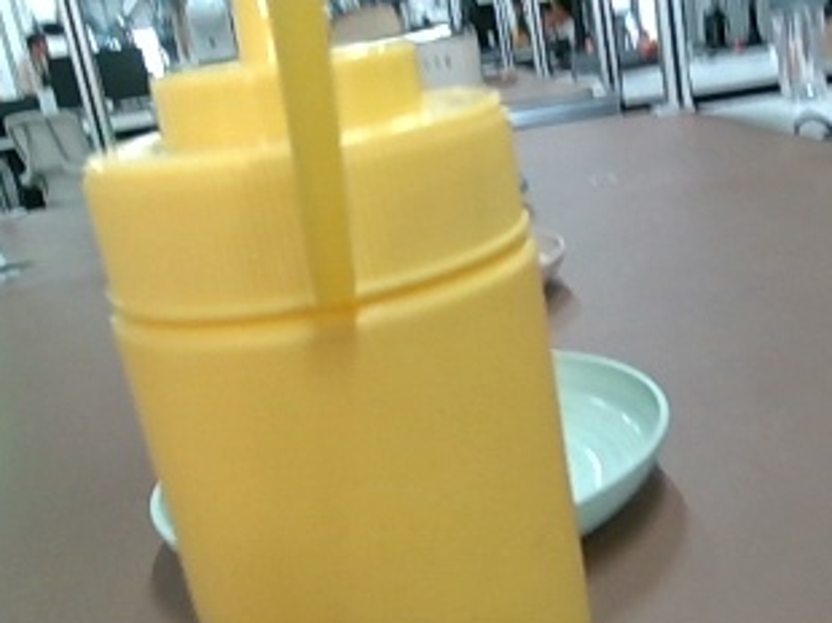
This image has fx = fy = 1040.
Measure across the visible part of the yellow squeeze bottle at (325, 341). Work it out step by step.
Actual span ~ 5.8 cm
Edges: (131, 381), (541, 298)
Apparent span = sqrt((541 - 131)**2 + (381 - 298)**2) = 418 px
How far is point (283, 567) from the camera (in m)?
0.139
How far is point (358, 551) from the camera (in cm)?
13.8
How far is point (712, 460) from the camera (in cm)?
40.6
